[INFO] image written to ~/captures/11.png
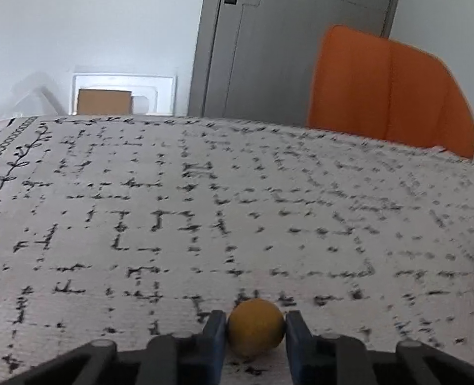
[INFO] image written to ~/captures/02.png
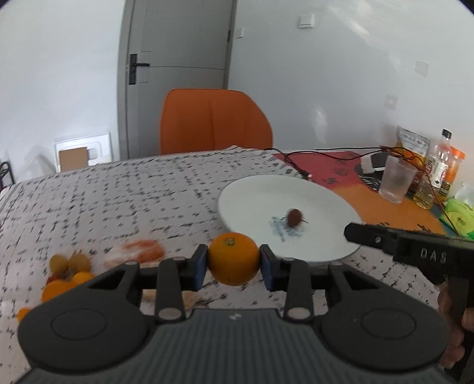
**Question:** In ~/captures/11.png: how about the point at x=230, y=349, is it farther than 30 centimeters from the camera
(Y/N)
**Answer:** N

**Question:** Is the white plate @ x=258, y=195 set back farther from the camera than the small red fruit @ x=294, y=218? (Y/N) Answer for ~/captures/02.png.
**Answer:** Y

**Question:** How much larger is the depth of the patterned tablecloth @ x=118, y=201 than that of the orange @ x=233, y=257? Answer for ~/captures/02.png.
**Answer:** That's about 19.5 centimeters.

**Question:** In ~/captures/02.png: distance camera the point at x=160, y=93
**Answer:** I'd say 145.9 centimeters.

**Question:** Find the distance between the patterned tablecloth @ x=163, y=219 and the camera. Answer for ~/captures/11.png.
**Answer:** 23.7 centimeters.

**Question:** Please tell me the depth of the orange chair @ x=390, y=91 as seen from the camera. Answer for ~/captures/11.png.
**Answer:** Roughly 75.9 centimeters.

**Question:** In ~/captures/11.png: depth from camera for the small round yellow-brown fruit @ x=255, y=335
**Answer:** Depth: 13.7 centimeters.

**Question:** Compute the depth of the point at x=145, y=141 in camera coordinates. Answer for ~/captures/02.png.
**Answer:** Around 157.9 centimeters.

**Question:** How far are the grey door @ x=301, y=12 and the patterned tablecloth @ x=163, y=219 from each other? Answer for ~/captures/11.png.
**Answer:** Just about 154.3 centimeters.

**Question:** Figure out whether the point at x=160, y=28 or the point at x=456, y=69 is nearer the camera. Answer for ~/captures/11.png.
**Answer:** the point at x=456, y=69

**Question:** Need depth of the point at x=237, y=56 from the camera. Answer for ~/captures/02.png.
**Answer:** 146.4 centimeters or so.

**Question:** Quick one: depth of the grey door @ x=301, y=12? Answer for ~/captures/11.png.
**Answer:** 149.4 centimeters, roughly.

